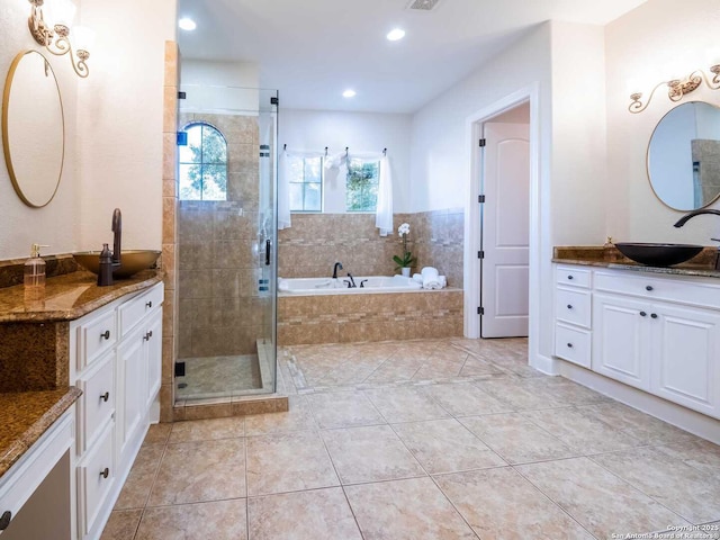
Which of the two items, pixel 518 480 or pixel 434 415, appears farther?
pixel 434 415

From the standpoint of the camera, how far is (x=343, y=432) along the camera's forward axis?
240cm

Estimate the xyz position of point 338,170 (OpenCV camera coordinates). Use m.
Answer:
(-0.30, -1.35, 5.84)

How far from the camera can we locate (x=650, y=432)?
7.91 ft

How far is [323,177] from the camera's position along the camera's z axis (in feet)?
19.1

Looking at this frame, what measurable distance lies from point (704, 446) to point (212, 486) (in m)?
2.47

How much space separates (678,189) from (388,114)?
3893 mm

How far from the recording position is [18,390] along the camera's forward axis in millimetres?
1112

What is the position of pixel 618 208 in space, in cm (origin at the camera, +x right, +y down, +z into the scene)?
(201, -48, 337)

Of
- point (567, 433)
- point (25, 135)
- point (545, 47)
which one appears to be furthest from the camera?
point (545, 47)

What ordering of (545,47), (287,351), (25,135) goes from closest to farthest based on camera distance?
(25,135) → (545,47) → (287,351)

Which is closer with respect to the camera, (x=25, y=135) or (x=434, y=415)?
(x=25, y=135)

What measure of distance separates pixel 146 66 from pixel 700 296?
3.31 meters

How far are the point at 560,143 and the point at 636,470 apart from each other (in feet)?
7.70

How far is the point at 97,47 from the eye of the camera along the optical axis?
2432 millimetres

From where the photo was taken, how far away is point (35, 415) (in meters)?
0.95

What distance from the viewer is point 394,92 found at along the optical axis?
5.08 m

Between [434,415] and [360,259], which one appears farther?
[360,259]

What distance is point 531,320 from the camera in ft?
11.8

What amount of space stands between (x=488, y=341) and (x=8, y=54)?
13.9ft

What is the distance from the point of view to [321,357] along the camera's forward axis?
12.8 ft

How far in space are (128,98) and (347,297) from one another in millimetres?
2579

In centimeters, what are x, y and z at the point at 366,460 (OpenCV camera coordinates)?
(3, 92, 209)
